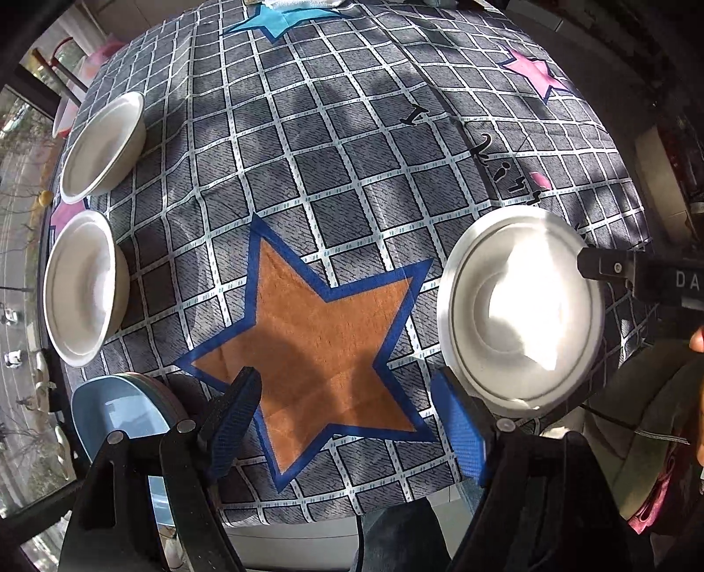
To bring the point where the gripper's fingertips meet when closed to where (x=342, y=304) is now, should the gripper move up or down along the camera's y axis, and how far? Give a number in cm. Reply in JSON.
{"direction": "up", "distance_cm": 3.1}

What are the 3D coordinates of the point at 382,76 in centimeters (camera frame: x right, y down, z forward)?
(3.4, -21.7, 19.7)

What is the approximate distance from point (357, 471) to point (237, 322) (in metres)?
0.15

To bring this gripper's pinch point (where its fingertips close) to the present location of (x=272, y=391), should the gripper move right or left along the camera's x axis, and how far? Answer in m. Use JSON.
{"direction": "left", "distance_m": 0.055}

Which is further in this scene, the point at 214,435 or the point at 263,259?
the point at 263,259

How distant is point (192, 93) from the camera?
0.658ft

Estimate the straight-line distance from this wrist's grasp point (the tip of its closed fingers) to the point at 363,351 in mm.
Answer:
59

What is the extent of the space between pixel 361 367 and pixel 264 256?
107 mm

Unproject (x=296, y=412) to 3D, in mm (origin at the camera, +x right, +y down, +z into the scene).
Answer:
(-38, 84, 186)

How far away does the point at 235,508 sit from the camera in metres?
0.18

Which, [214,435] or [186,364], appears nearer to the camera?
[214,435]

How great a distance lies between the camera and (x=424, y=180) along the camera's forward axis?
0.632 feet

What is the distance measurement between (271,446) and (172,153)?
0.28 meters

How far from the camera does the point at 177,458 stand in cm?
5.2

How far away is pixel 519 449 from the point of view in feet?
0.19

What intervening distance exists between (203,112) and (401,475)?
0.38m

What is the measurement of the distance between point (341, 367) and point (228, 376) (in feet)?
0.29

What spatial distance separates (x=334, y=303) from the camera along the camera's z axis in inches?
7.50

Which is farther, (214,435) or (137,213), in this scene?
(137,213)

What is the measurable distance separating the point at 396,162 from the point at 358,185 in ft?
0.12

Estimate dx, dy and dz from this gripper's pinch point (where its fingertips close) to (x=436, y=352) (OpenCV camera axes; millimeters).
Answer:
(65, 4, 56)

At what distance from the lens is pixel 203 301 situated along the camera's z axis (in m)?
0.19

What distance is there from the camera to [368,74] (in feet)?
0.65

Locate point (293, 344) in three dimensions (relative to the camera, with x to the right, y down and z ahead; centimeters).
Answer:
(-3.9, 3.3, 18.9)

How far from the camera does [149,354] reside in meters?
0.19
